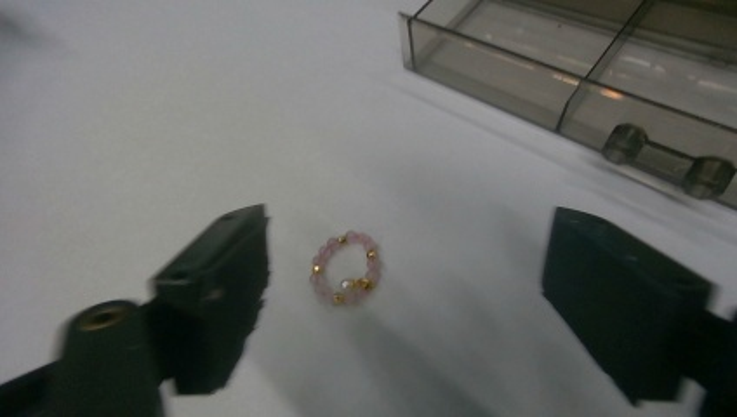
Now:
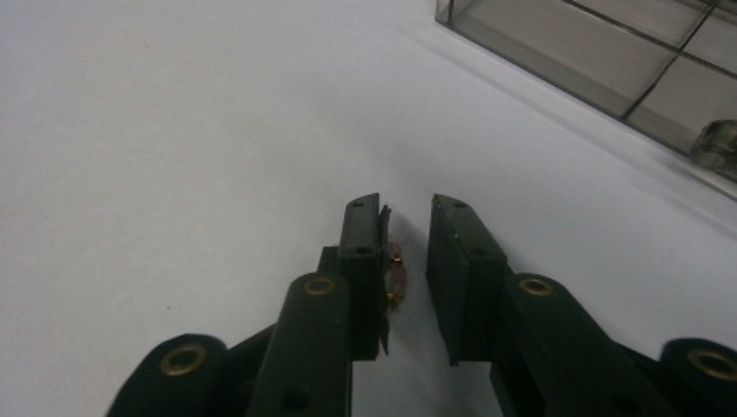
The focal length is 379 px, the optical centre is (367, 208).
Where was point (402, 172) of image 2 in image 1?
[379, 188]
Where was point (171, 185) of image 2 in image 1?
[201, 212]
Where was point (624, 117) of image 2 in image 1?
[557, 129]
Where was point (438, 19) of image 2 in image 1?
[406, 67]
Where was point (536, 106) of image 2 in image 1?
[486, 128]
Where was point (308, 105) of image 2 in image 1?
[305, 142]
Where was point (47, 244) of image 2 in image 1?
[110, 262]
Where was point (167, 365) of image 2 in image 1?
on the gripper
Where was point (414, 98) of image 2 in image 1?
[388, 130]
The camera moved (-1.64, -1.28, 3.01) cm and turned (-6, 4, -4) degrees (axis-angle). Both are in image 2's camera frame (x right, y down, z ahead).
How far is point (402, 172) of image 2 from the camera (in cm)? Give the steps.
Same point in image 1: (379, 188)
Lens distortion: small
Corrected for the turn = (379, 188) rotated by (6, -4, 4) degrees = (355, 148)
Shift in x = 355 − 402 = -47 px
Pixels from centre = 355 − 367 = -12 px
Depth = (focal length × move right − pixels from centre × move ahead) ÷ shift = (379 × (-1.64) − (-12) × 3.01) ÷ (-47) = (-621.56 − (-36.12)) ÷ (-47) = -585.44 ÷ (-47) = 12.5 cm
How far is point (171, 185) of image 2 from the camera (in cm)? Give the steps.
Same point in image 1: (201, 212)
Lens distortion: small
Corrected for the turn = (201, 212) rotated by (6, -4, 4) degrees = (169, 159)
Shift in y = 159 − 185 = -26 px
Pixels from centre = 159 − 208 = -49 px
Depth = (focal length × move down − pixels from centre × move ahead) ÷ shift = (379 × (-1.28) − (-49) × 3.01) ÷ (-26) = (-485.12 − (-147.49)) ÷ (-26) = -337.63 ÷ (-26) = 13.0 cm
